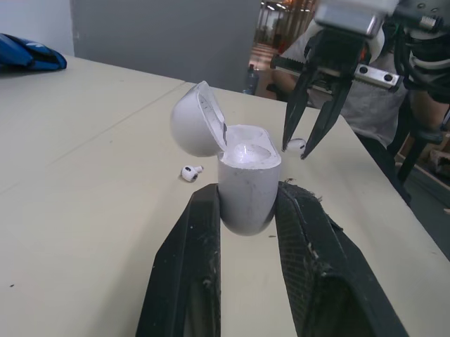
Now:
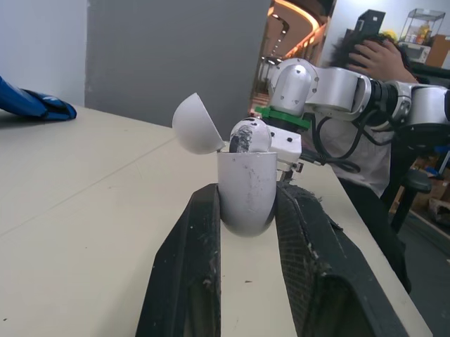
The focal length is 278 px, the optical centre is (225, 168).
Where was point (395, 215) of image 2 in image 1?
[401, 167]
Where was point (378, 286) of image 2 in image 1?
on the gripper
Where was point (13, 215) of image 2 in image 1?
[9, 169]
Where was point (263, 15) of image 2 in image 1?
out of view
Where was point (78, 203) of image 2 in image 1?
[76, 156]
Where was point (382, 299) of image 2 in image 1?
on the gripper
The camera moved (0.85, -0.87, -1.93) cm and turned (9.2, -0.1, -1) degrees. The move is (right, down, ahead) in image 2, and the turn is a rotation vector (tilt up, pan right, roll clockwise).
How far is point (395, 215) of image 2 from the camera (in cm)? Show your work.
Match in image 1: (401, 167)
Lens distortion: small
Corrected for the turn = (401, 167) rotated by (-9.2, 0.1, 1) degrees = (404, 215)
Parallax in x = 404 - 395 = 9 px, too small to triangulate
Depth by eye ≈ 94.0 cm
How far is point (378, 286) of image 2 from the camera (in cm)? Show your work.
Match in image 1: it moves with the camera, so can't triangulate
Depth by eye ≈ 5.8 cm
